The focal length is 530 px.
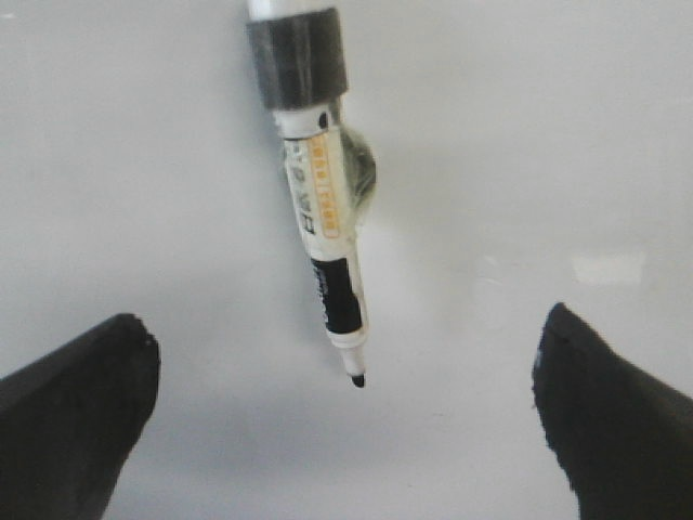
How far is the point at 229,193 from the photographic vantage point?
181mm

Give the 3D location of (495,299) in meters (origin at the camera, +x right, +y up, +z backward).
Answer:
(0.057, -0.024, -0.204)

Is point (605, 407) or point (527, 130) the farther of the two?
point (527, 130)

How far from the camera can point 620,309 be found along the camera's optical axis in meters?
0.205

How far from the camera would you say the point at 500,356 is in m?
0.221

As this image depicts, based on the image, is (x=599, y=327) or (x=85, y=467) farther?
(x=599, y=327)

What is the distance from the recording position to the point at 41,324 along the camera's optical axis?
218 mm

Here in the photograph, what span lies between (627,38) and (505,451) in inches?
7.50

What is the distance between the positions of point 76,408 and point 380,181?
11.8cm

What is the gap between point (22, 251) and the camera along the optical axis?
198 millimetres

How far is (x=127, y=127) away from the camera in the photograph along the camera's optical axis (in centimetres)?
17.0

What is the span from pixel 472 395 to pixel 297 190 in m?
0.137

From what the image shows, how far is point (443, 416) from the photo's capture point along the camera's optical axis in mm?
244

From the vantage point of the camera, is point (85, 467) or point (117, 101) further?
point (117, 101)

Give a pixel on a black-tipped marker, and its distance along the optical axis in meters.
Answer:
(326,217), 0.155 meters

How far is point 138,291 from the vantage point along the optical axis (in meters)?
0.207

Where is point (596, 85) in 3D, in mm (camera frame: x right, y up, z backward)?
(73, 45, -158)

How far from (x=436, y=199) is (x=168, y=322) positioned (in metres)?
0.118
